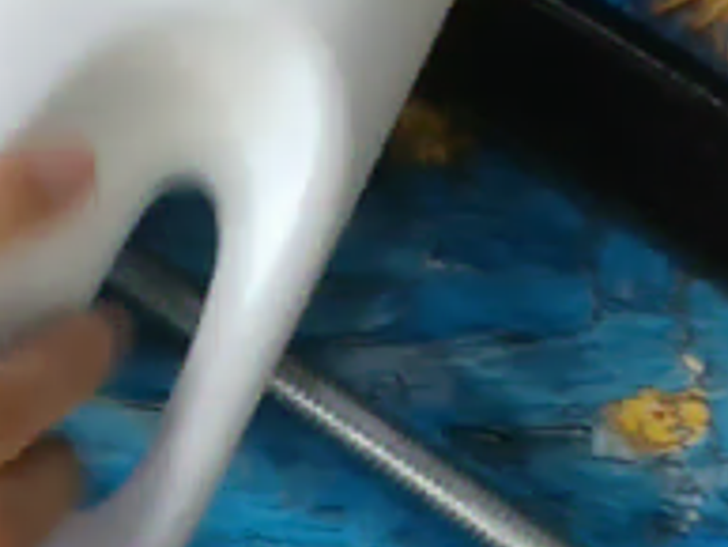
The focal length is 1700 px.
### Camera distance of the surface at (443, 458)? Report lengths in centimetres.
The camera is 42.2 centimetres from the surface at (443, 458).

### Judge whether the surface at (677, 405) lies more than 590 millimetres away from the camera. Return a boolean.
False

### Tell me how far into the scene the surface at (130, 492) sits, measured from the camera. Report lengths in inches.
The depth is 13.5 inches.

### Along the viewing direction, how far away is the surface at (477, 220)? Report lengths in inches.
It's 17.3 inches away.

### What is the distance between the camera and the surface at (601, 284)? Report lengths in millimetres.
The camera is 442 millimetres from the surface at (601, 284).

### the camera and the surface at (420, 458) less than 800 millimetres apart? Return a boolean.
True

